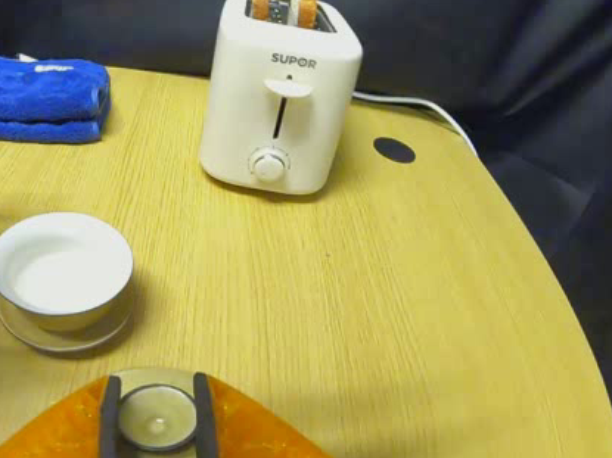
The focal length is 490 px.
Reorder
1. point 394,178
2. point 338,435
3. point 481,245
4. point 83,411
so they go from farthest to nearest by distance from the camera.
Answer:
point 394,178 > point 481,245 > point 338,435 > point 83,411

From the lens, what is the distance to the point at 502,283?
42.3 centimetres

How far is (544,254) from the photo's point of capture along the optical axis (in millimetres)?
808

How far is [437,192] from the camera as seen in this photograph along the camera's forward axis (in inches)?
20.70

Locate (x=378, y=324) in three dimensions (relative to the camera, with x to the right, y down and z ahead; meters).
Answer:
(0.057, 0.080, 0.348)

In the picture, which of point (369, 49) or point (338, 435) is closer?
point (338, 435)

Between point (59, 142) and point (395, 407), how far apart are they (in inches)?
16.37

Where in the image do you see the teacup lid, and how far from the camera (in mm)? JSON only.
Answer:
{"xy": [157, 416], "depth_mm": 124}

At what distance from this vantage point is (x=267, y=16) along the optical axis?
0.404 meters

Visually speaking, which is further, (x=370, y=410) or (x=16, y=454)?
(x=370, y=410)

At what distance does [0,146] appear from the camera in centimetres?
40.0

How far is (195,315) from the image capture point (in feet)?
1.023

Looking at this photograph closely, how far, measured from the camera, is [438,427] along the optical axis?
285 mm

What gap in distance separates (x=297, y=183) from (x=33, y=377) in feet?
0.952

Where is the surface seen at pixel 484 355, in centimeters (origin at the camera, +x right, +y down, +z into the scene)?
(14.7, 11.3, 34.6)

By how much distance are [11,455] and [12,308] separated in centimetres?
19.6

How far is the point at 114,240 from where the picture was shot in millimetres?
275

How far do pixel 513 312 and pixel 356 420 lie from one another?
199mm
